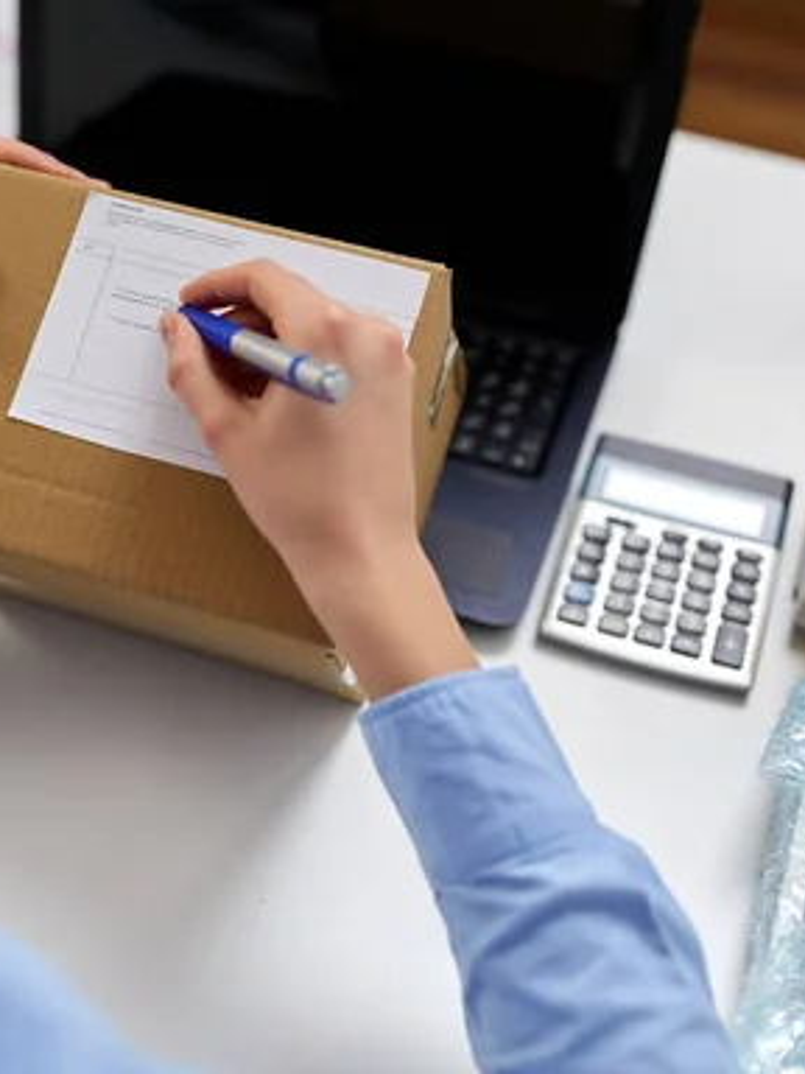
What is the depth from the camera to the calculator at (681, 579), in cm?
75.7
